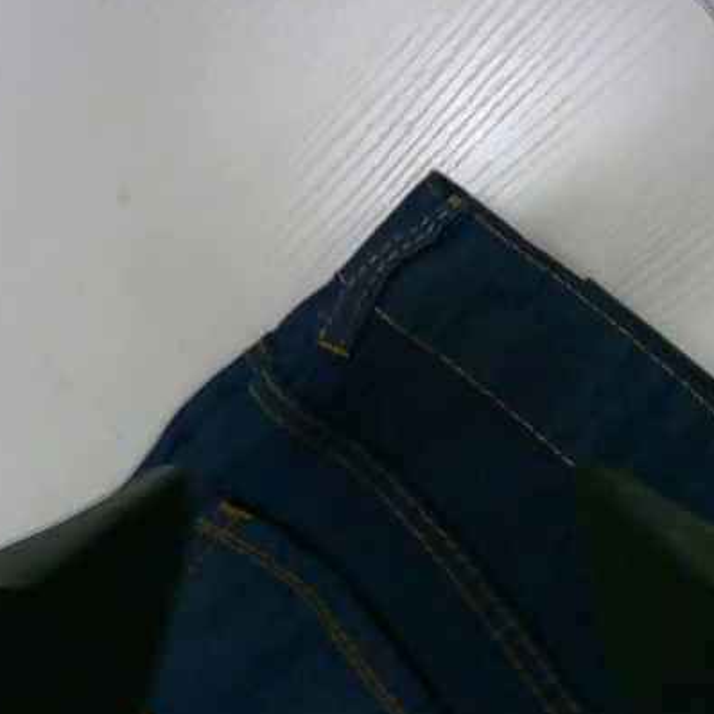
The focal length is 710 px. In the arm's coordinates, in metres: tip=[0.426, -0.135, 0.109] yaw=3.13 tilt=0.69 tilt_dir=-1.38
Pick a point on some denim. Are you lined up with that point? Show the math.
Denim: pixel (381, 643)
Where the gripper would land if it went straight down: (429, 404)
Gap right in the image: about -0.015 m
Gap up in the image: about -0.080 m
Image right, in the arm's axes = (cos(yaw), sin(yaw)) = (cos(3.13), sin(3.13)) = (-1.000, 0.012)
Image up, in the arm's axes = (-sin(yaw), cos(yaw)) = (-0.012, -1.000)
Move = gap right * image right + gap up * image up = -0.015 * (-1.000, 0.012) + (-0.080) * (-0.012, -1.000) = (0.016, 0.080) m
Target = tip + move = (0.426, -0.135) + (0.016, 0.080) = (0.442, -0.055) m
Distance to move = sqrt(0.016^2 + 0.080^2) = 0.082 m
Lined up (within 0.02 m)? 0.082 >= 0.02, so no
